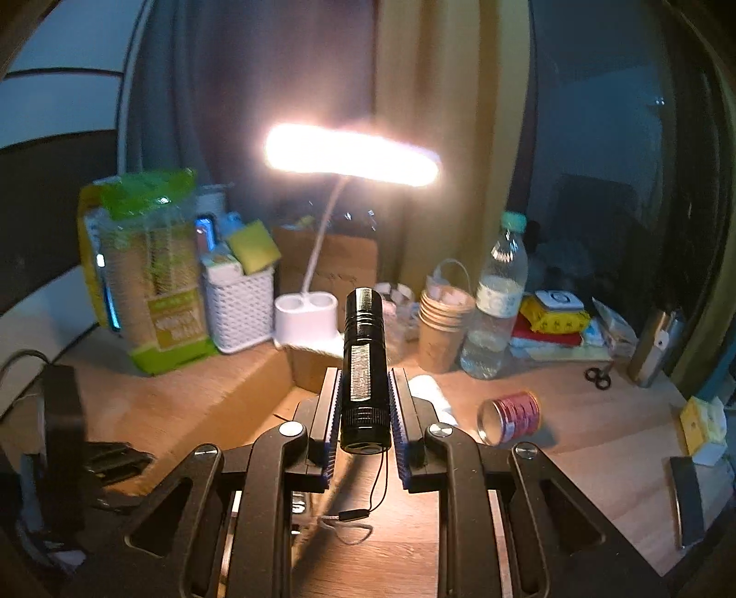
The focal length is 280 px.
### What depth does the camera see pixel [255, 209] at? I need it in meters.
0.504 metres

### Find the distance between pixel [532, 414] and the camera. I need it in meters.
0.255 metres

### Between pixel [312, 141] and pixel [427, 87], which is at greater depth?
pixel [427, 87]

### Pixel [506, 179]: less than 0.32 metres from camera? Yes or no?
no

### What is the true 3D distance from pixel [312, 141] to pixel [506, 179]? I need it in meters.
0.374 metres

